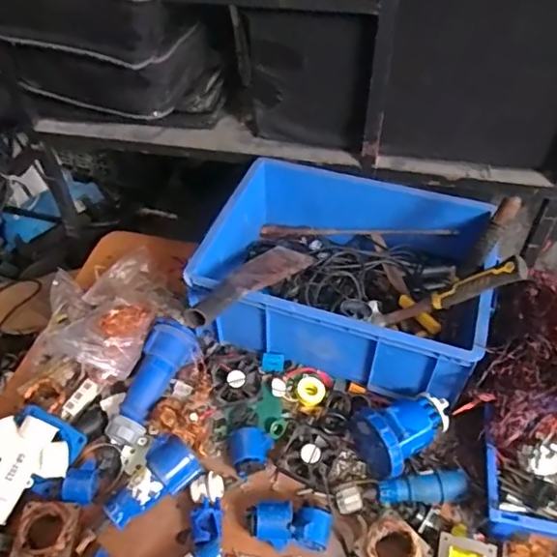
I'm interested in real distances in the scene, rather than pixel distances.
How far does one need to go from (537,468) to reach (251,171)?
0.705 metres

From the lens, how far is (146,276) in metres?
1.100

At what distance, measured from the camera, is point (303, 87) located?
1.004 metres

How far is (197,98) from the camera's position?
1099mm

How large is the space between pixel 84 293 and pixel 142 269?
12.1 centimetres

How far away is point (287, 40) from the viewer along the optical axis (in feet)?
3.123

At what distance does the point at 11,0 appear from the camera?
0.875 m

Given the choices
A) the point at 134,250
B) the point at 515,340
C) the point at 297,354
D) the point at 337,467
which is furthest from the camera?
the point at 134,250

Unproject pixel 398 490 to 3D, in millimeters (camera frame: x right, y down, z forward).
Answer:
(179, 316, 804)

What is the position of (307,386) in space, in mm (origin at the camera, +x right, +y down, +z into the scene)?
(49, 184, 923)

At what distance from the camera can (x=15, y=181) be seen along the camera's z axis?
1.592 metres

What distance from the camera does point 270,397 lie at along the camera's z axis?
35.90 inches

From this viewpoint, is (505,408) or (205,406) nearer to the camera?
(505,408)

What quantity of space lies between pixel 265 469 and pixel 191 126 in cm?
68.8

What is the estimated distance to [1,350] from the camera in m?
1.355

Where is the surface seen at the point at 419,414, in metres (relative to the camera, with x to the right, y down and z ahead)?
(0.214, 0.207, 0.824)

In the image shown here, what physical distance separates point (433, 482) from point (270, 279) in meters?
0.400

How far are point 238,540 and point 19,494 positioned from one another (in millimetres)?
322

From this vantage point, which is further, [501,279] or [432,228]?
[432,228]

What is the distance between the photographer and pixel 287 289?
101.6cm

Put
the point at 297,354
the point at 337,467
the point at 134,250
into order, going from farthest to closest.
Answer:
the point at 134,250, the point at 297,354, the point at 337,467

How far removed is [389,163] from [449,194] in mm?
134

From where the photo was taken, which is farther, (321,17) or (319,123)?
(319,123)
